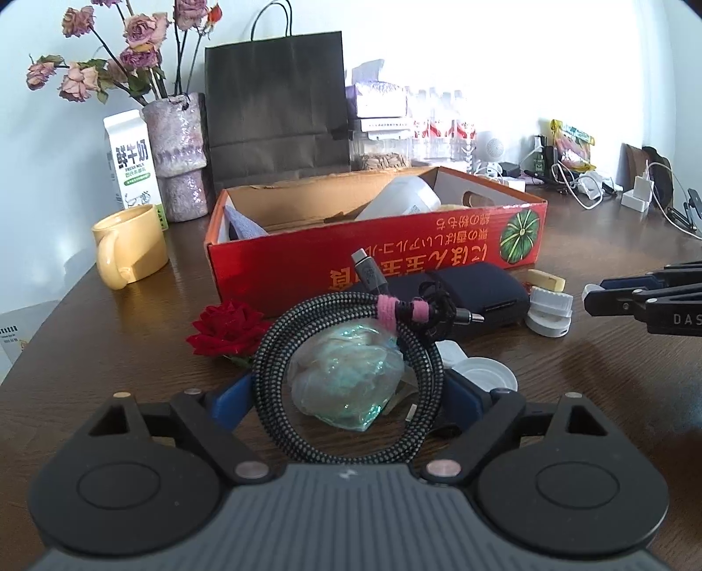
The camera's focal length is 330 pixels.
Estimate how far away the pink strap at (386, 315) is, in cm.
15.0
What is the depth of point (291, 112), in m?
0.52
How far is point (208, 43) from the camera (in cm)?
47.6
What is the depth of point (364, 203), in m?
0.47
